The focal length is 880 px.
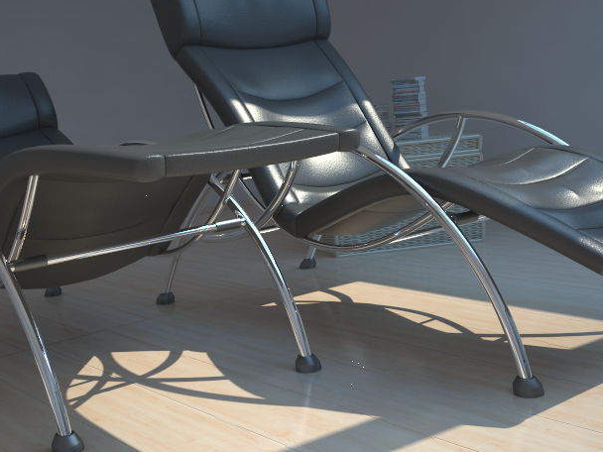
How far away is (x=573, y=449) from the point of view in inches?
73.2

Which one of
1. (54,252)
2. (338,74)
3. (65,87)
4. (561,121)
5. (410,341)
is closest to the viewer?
(54,252)

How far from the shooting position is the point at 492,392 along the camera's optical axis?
224 cm

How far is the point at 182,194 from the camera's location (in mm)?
2708

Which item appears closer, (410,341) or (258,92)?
(410,341)

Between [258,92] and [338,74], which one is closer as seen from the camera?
[258,92]

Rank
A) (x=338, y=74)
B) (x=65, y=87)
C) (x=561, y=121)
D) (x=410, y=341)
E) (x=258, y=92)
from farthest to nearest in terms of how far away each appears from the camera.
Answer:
(x=65, y=87)
(x=561, y=121)
(x=338, y=74)
(x=258, y=92)
(x=410, y=341)

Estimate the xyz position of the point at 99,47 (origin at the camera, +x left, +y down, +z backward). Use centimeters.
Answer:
(128, -113, -559)

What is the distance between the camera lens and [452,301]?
10.4 feet

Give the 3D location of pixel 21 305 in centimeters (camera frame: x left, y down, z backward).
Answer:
(68, 19, -210)

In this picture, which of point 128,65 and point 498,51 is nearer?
point 498,51

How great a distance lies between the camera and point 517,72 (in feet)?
15.5

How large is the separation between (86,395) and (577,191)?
1487 millimetres

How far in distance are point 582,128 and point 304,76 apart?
5.73ft

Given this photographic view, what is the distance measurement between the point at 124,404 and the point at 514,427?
1022 millimetres

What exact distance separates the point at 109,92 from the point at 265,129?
3.62 meters

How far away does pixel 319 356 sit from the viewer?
104 inches

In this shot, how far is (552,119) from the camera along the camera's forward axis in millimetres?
4604

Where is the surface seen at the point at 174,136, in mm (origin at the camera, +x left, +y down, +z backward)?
(865, -606, -5985)

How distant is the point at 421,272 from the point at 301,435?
1.78 m

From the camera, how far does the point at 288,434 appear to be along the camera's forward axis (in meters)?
2.05

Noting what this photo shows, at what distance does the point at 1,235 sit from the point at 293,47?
5.13ft

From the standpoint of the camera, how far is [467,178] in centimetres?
237
